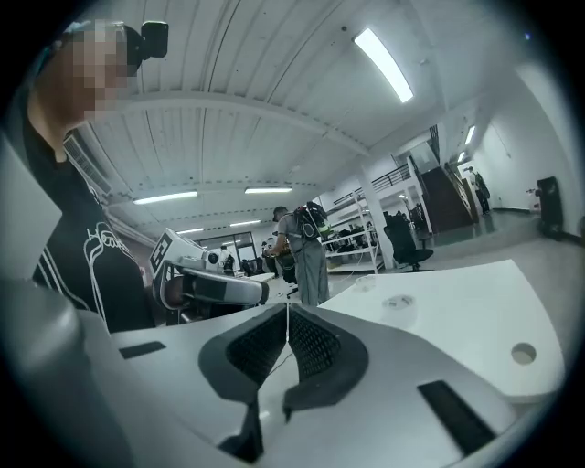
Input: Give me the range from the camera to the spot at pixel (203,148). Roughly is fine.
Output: roughly 139cm
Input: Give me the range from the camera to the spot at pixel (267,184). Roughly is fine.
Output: roughly 274cm
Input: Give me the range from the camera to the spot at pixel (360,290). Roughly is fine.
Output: roughly 52cm
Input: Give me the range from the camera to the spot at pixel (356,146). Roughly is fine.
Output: roughly 194cm
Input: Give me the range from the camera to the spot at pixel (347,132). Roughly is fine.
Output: roughly 176cm
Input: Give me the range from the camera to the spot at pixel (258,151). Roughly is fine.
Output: roughly 180cm
